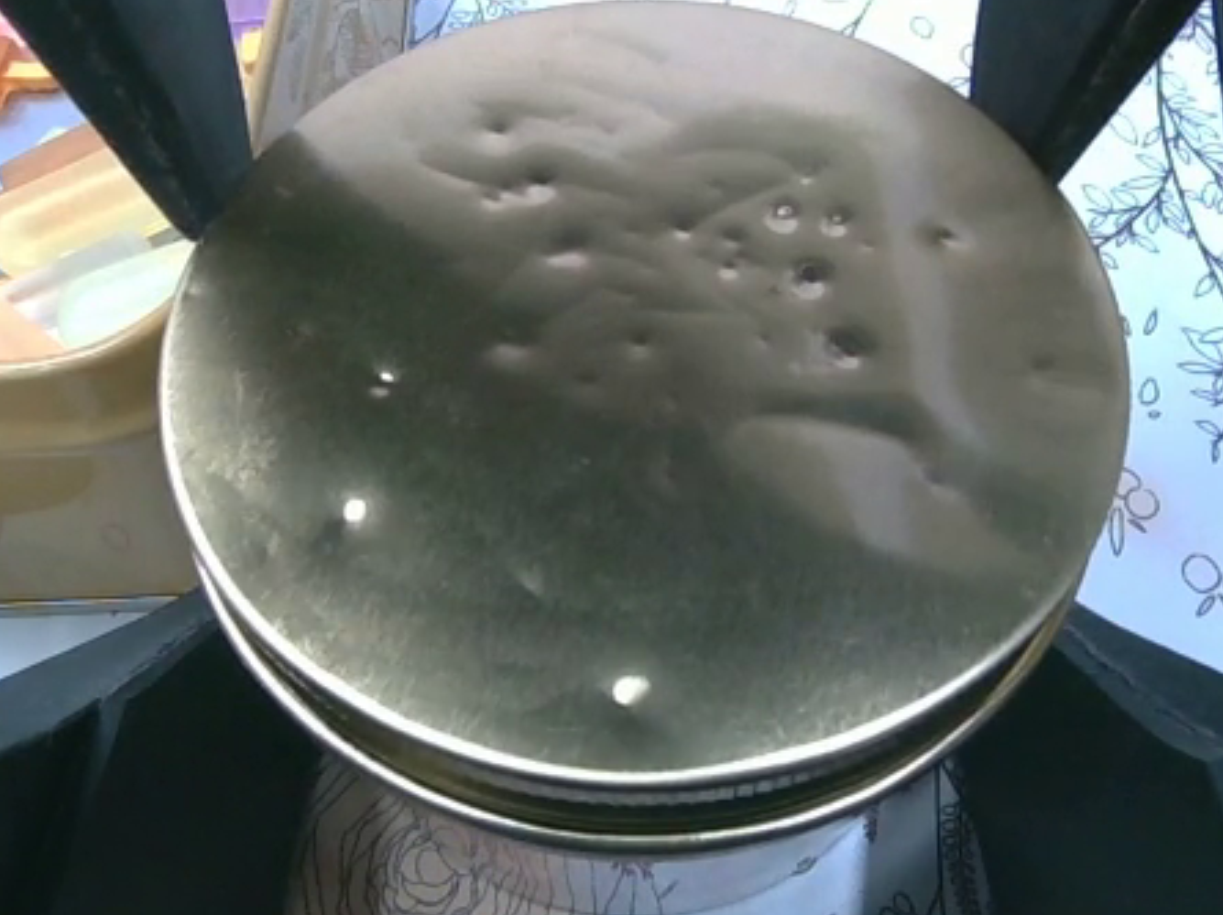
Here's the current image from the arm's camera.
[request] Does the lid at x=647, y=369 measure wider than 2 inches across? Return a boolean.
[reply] true
